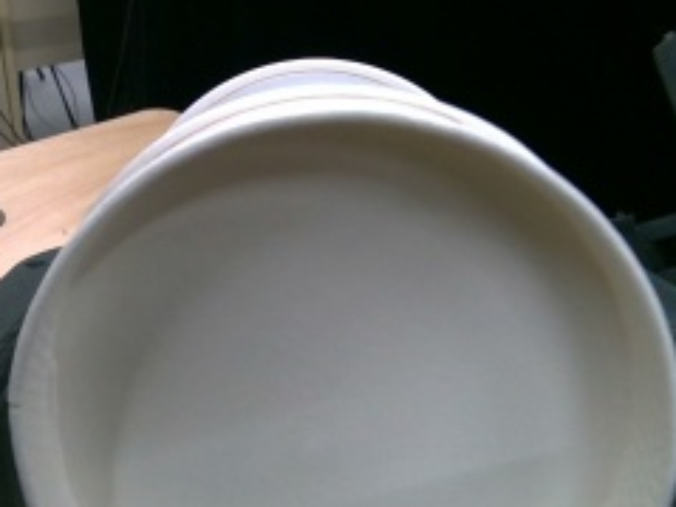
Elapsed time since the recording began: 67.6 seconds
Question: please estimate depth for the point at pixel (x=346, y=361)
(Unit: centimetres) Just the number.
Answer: 7.2

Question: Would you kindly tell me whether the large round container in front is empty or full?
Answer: It looks empty.

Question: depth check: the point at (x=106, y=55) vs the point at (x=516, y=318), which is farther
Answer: point at (x=106, y=55)

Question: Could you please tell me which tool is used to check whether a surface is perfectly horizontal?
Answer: A spirit level.

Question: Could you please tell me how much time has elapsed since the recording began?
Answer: 67.6 seconds have elapsed since the recording began.

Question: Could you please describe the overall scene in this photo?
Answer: A round, pale object with a raised rim fills most of the view, and the rim of another pale object shows just behind it. A light wooden surface is visible on the left, with some cables in the upper left corner. Much of the background is very dark.

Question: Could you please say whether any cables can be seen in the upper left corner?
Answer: Yes, dark cables.

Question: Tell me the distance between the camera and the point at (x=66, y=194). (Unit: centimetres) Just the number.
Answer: 40.7

